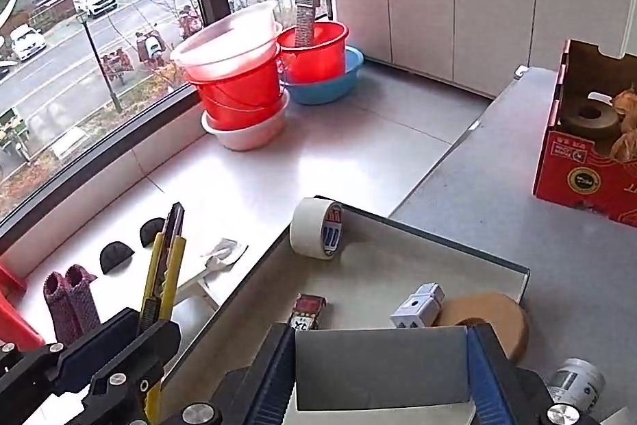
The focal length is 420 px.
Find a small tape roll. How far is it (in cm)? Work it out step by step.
Location: (318, 218)
Edges: (312, 257), (319, 199)
Apparent span = √((319 − 312)² + (257 − 199)²) = 58 px
True span ≈ 5.0 cm
Depth = focal length × true span / apparent span = 420 × 5.0 / 58 = 36.2 cm
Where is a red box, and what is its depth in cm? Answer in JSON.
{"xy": [577, 172], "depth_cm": 37.9}
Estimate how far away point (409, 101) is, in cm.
153.7
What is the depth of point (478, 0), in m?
1.19
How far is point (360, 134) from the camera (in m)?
1.43
